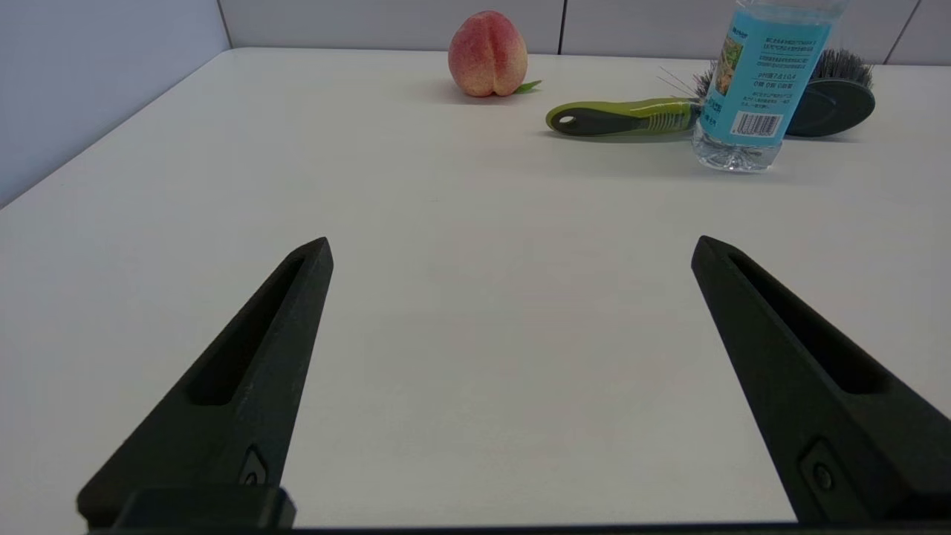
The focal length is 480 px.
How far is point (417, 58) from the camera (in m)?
0.56
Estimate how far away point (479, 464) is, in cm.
18.8
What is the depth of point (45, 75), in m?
0.35
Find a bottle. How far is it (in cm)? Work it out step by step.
Location: (781, 28)
Edges: (719, 56), (801, 94)
Span in pixels = √((801 - 719)² + (94 - 56)²) = 90 px
True span ≈ 6.1 cm
Distance = focal length × true span / span in pixels = 480 × 6.1 / 90 = 32.5 cm
